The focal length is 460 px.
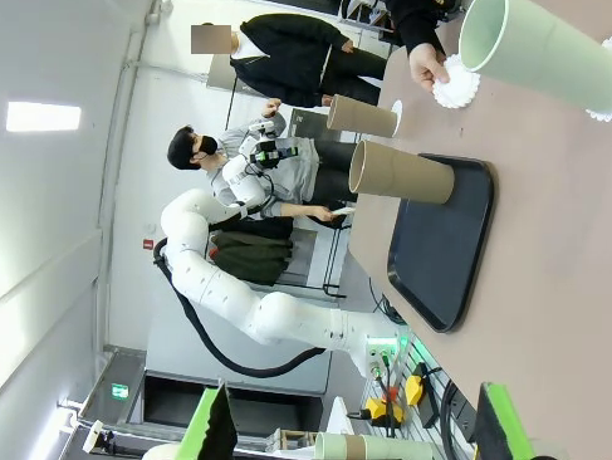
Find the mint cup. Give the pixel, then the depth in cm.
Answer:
[547, 49], 32.4 cm

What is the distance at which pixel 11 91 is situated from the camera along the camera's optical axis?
224.7 cm

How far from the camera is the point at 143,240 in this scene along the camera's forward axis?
178.09 inches

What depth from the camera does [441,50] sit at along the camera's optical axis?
0.81 metres

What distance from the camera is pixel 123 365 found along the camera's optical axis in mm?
4701

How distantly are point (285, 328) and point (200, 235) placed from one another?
35.1 centimetres

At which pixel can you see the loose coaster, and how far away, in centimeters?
(456,84), 75.6 centimeters

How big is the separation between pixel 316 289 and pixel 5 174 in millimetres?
3362

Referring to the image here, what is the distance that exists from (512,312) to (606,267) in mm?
157

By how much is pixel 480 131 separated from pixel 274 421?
5488 millimetres

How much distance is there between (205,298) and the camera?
115.3 cm

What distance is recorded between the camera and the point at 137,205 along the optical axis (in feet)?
14.66

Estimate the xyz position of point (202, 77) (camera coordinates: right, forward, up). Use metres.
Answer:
(-1.026, 4.270, 1.509)

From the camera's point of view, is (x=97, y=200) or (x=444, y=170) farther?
(x=97, y=200)

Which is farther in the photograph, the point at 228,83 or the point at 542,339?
the point at 228,83

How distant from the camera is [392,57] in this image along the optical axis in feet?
3.95

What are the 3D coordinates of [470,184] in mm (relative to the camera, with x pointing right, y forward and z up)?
(245, 652, 72)

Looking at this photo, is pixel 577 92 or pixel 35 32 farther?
pixel 35 32

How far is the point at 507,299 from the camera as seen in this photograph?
1.692ft
